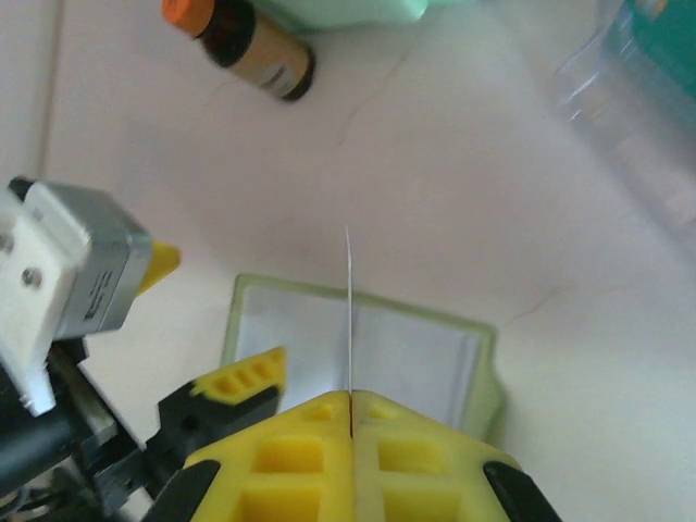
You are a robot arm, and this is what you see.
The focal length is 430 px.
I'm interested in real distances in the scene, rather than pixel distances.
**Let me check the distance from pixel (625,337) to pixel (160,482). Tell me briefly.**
About 20.2 cm.

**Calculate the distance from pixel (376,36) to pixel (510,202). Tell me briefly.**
14.5 cm

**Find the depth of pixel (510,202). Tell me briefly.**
About 21.7 cm from the camera.

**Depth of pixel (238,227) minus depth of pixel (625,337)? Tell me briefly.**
The gap is 16.1 cm.

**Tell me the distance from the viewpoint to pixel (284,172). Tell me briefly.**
About 31.7 cm from the camera.

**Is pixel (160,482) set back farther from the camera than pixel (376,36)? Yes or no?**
no

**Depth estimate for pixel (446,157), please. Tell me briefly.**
24.0 cm.

